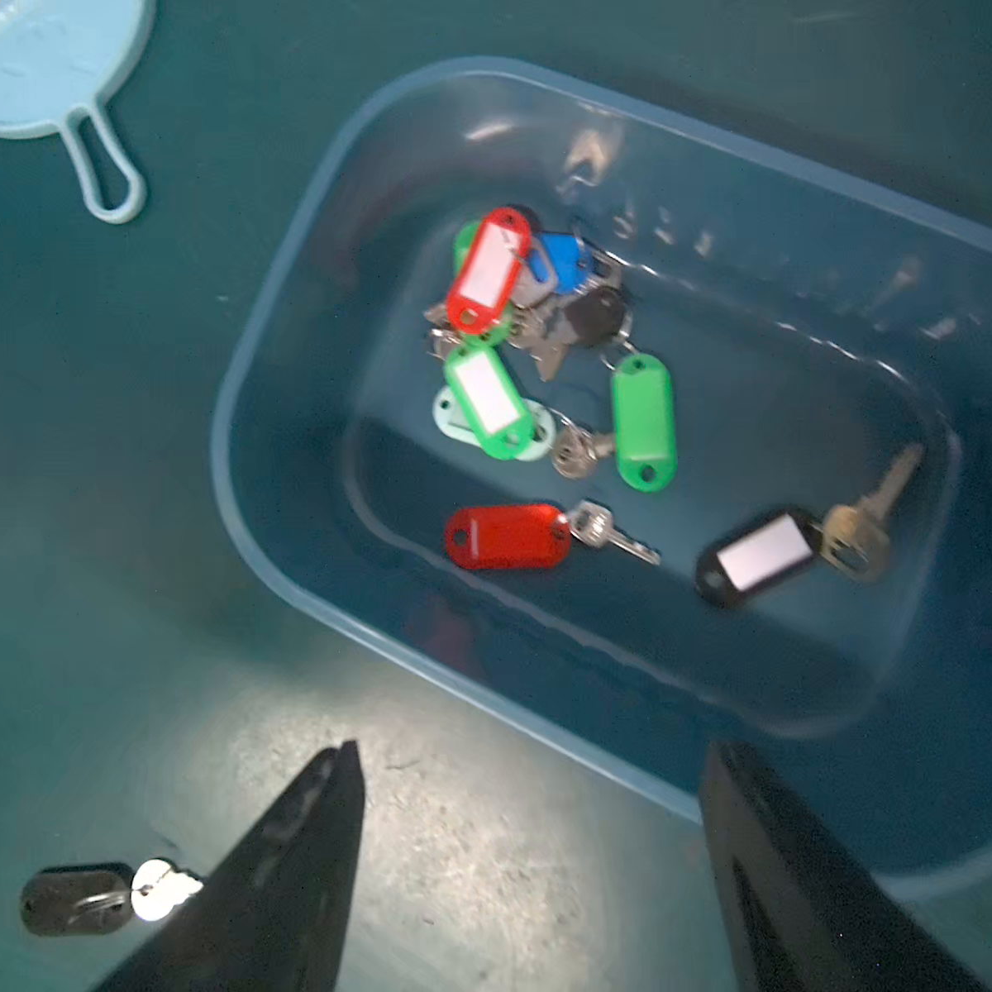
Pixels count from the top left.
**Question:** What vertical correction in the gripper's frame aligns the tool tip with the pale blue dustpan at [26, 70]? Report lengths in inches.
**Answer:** 5.2 inches up

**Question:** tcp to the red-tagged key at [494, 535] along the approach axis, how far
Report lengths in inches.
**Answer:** 4.8 inches

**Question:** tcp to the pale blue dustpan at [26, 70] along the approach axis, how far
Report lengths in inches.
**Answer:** 9.7 inches

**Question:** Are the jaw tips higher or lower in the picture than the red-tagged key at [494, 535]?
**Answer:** lower

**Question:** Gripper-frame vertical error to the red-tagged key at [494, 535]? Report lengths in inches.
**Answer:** 1.0 inches down

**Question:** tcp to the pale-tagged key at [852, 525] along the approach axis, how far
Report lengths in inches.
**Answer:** 4.6 inches

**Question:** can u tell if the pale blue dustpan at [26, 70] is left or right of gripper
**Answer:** left

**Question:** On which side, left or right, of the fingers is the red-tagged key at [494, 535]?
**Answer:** left

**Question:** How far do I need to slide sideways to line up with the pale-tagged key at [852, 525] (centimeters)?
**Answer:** 11.9 centimeters right

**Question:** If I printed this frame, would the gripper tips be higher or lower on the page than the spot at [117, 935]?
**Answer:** higher

